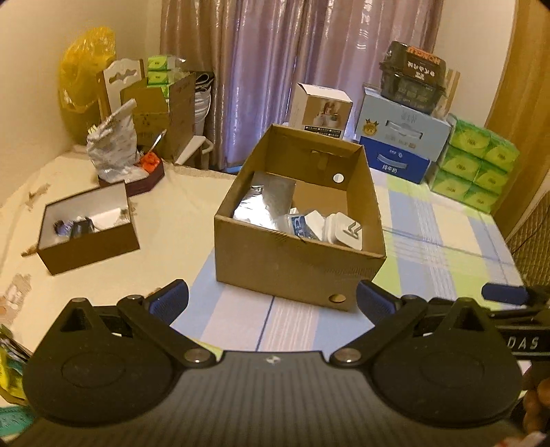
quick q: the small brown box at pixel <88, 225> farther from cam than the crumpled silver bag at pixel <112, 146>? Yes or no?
No.
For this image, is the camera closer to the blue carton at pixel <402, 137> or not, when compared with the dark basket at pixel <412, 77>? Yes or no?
No.
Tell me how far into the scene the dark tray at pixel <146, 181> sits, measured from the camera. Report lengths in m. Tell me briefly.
In camera coordinates, the dark tray at pixel <146, 181> has a depth of 0.926 meters.
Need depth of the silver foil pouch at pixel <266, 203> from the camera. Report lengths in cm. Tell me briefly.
In camera coordinates, the silver foil pouch at pixel <266, 203> has a depth of 40.0 centimeters.
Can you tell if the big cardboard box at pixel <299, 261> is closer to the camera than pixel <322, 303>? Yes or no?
Yes.
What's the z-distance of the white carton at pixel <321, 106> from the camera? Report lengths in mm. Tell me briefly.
In camera coordinates, the white carton at pixel <321, 106> has a depth of 627 millimeters.
